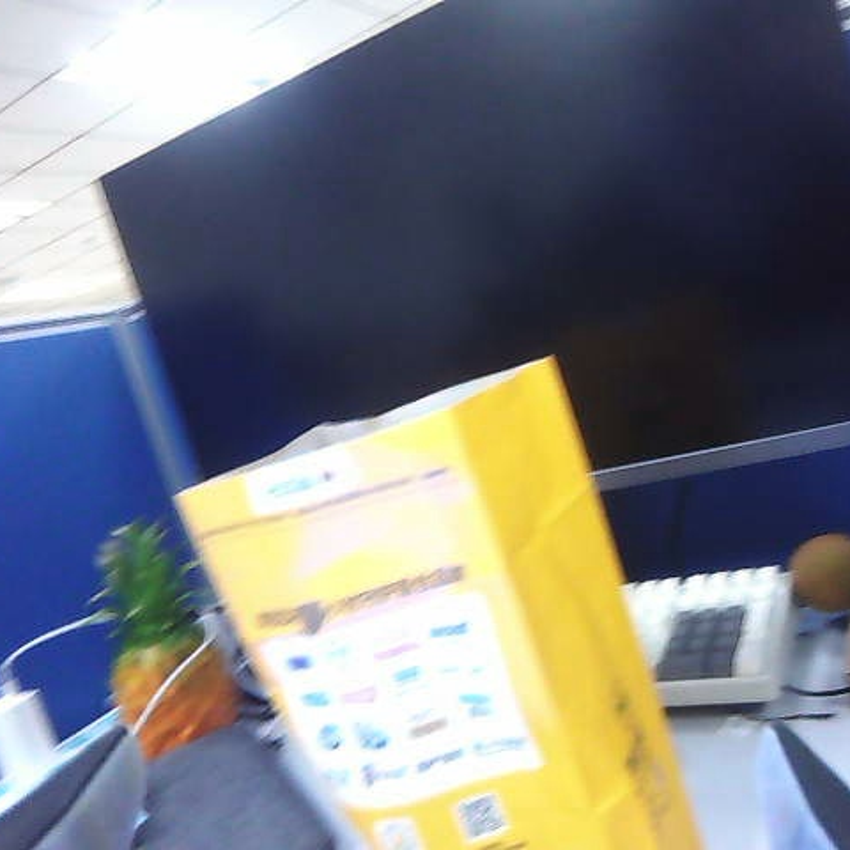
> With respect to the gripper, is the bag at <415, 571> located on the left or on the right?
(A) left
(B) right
A
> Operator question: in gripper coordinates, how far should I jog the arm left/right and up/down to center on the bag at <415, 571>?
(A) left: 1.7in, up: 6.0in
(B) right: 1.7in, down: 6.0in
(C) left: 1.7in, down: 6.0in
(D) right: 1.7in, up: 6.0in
C
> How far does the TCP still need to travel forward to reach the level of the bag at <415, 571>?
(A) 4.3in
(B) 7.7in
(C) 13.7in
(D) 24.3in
B
